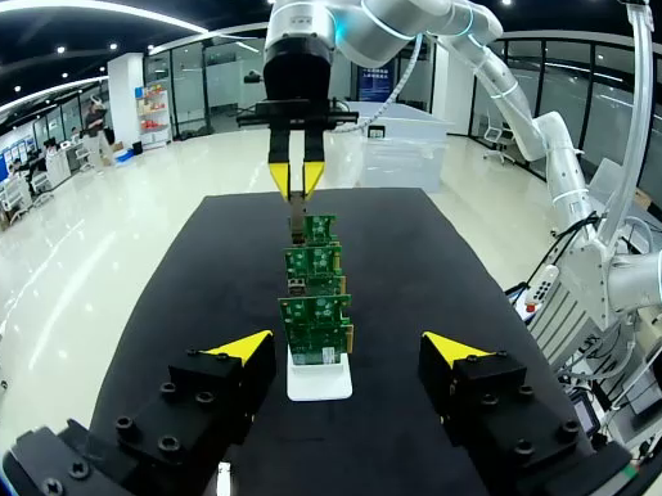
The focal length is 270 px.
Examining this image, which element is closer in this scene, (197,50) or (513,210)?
(513,210)

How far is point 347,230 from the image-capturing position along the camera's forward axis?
61.9cm

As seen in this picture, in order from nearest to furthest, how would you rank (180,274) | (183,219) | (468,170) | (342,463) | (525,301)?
(342,463), (180,274), (525,301), (183,219), (468,170)

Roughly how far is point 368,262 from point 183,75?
627.1 centimetres

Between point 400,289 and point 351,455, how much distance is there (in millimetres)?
291

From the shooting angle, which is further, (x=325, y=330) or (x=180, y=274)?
(x=180, y=274)

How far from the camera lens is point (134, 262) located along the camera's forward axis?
5.789ft

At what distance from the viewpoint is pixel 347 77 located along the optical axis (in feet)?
14.907

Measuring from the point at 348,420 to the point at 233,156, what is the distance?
13.784ft

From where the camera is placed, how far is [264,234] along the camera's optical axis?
608mm

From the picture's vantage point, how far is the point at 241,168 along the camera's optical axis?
3315 millimetres

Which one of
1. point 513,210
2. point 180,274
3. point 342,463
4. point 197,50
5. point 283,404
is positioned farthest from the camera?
point 197,50

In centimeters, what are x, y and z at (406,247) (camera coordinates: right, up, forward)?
(16.1, 0.1, 56.0)

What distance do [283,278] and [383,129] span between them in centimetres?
218.6

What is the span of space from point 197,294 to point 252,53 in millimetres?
5818

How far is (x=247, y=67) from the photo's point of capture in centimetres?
448.4

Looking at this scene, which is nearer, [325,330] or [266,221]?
[325,330]

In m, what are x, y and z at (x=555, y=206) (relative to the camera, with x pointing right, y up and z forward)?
(0.637, 0.113, 0.567)

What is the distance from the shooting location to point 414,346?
0.356m

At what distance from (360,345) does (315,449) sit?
0.536ft

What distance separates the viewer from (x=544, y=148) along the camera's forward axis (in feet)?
1.850

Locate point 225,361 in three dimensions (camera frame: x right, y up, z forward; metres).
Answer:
(-0.037, -0.040, 0.084)

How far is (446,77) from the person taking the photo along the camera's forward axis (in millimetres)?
4087
